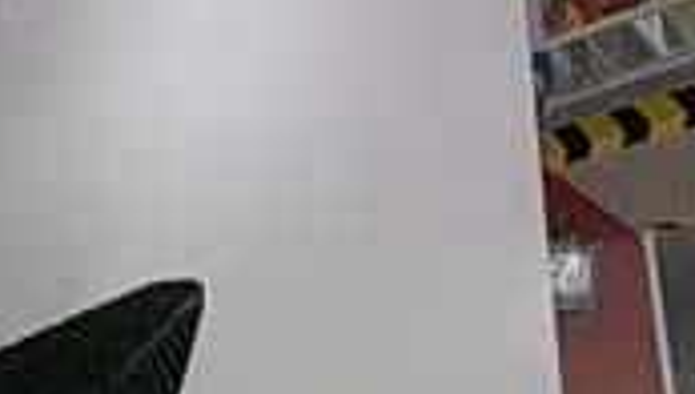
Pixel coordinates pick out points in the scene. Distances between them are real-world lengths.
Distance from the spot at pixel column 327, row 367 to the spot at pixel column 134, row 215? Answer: The estimated distance from the spot at pixel column 327, row 367 to the spot at pixel column 134, row 215 is 0.111 m.
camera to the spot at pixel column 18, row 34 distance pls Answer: From the lens, the spot at pixel column 18, row 34 is about 0.325 m away.
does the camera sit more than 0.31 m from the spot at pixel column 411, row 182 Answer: yes
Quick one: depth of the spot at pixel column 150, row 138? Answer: The distance between the lens and the spot at pixel column 150, row 138 is 0.358 m.
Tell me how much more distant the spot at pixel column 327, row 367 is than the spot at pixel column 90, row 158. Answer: The spot at pixel column 327, row 367 sits deeper in the scene than the spot at pixel column 90, row 158, by 0.065 m.
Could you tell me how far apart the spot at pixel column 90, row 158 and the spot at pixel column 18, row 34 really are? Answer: The spot at pixel column 90, row 158 and the spot at pixel column 18, row 34 sit about 0.049 m from each other.
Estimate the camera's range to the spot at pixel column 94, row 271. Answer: The spot at pixel column 94, row 271 sits 0.325 m from the camera.
